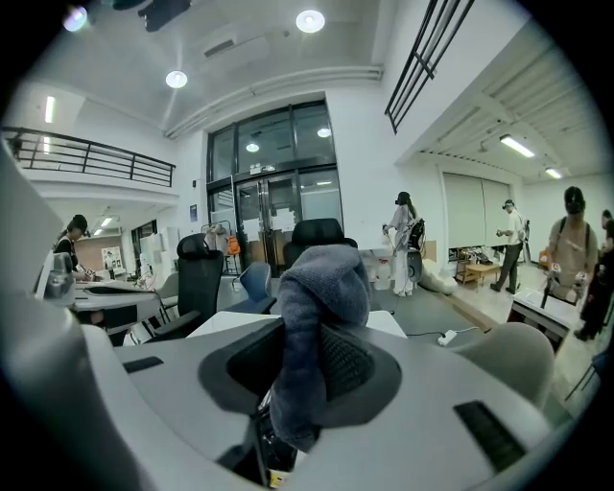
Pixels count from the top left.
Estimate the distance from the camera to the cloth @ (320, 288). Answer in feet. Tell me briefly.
About 0.3 ft from the camera.

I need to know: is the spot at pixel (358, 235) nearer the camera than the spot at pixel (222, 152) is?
yep

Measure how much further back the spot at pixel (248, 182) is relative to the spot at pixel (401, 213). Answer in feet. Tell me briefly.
Roughly 4.9 ft farther from the camera.

